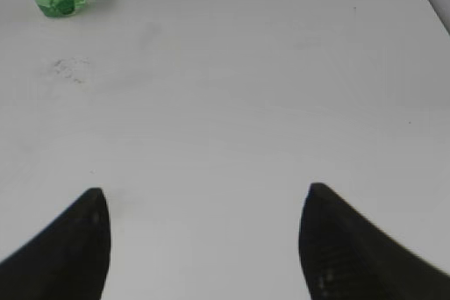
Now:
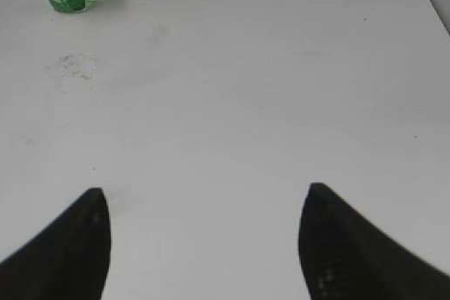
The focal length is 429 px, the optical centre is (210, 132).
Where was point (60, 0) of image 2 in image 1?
[50, 5]
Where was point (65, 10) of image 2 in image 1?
[55, 14]
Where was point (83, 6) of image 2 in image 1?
[73, 10]
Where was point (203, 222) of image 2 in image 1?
[203, 219]
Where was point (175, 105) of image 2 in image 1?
[169, 104]
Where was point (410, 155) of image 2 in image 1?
[406, 142]
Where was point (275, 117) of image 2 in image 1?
[270, 110]
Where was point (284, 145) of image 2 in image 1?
[280, 138]
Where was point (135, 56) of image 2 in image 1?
[127, 57]
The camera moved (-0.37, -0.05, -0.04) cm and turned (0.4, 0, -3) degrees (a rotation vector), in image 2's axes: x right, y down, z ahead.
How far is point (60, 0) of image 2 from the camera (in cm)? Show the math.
In image 1: (50, 5)
Lens distortion: small
With the camera's turn undone = (50, 5) rotated by (-0.4, 0, 3) degrees = (57, 0)
Parallax in x = 57 − 60 = -3 px, too small to triangulate
Depth ≈ 51.7 cm
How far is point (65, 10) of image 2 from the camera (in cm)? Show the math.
In image 1: (55, 14)
Lens distortion: small
With the camera's turn undone = (55, 14) rotated by (-0.4, 0, 3) degrees = (62, 9)
Parallax in x = 62 − 65 = -3 px, too small to triangulate
Depth ≈ 52.7 cm
